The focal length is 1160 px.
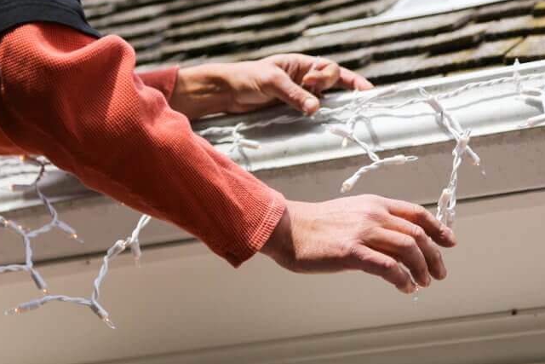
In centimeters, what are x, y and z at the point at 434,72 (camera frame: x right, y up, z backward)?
(38, 26, -271)

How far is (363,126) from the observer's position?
2281 mm

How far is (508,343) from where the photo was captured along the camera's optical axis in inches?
97.7

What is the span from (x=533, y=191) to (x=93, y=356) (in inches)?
45.7

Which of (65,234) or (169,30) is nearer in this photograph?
(65,234)

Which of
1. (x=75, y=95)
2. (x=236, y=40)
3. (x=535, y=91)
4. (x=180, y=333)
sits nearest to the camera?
(x=75, y=95)

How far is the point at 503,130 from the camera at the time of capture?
6.95ft

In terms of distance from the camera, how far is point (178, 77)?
259 centimetres

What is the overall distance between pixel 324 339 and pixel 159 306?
38 cm

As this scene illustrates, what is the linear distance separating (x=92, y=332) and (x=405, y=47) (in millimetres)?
1041

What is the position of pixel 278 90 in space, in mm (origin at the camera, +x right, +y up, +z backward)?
(12, 190, -2421)

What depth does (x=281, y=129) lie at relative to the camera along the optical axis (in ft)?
7.84

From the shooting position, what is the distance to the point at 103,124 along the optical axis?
1800 millimetres

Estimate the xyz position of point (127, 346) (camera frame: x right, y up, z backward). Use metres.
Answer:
(-0.34, -0.38, -2.73)

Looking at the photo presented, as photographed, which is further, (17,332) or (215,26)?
(215,26)

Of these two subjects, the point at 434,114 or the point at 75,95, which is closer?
the point at 75,95

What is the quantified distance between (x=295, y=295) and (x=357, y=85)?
47 centimetres

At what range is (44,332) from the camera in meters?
2.72

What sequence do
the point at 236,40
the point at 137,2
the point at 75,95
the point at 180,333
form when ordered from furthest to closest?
the point at 137,2 > the point at 236,40 > the point at 180,333 > the point at 75,95

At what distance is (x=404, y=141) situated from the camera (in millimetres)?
2211

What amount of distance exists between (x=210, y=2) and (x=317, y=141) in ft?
5.99

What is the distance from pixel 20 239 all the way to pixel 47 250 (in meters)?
0.06

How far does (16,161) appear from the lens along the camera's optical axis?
2.57m
